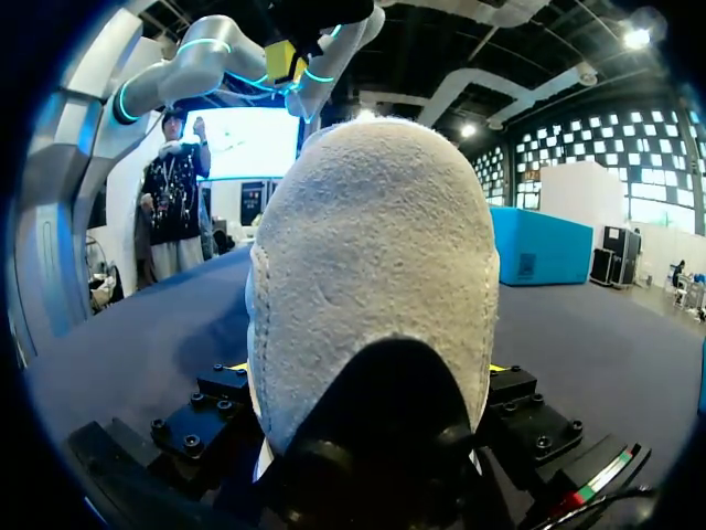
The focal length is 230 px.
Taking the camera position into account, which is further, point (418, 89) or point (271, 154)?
point (418, 89)

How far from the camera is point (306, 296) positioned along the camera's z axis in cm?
5.3

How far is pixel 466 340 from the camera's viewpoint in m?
0.054

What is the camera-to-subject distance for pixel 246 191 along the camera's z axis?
4.197 m

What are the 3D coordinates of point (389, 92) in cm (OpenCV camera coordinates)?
(53.4, -444.3, 449.3)

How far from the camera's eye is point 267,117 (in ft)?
4.946

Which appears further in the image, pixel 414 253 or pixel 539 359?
pixel 539 359

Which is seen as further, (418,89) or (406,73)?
(418,89)

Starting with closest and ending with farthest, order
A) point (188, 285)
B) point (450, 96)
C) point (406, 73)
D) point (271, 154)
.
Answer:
1. point (188, 285)
2. point (271, 154)
3. point (406, 73)
4. point (450, 96)

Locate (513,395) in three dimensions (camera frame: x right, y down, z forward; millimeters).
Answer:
(55, 47, 67)

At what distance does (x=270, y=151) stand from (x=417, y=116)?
5531mm

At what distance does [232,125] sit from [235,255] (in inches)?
65.60

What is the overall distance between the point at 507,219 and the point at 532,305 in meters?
0.174

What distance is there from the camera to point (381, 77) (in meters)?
3.936

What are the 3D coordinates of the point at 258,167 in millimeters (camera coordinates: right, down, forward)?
(-908, -861, 1632)

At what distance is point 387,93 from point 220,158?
16.102 ft

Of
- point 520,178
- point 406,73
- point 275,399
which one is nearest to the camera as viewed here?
point 275,399

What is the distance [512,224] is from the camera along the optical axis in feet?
1.163

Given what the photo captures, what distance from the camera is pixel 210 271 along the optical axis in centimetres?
38.9

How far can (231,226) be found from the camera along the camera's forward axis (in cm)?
367.7

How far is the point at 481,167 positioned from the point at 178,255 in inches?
304.84

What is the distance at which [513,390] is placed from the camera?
67 millimetres

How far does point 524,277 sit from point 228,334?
1.511 ft
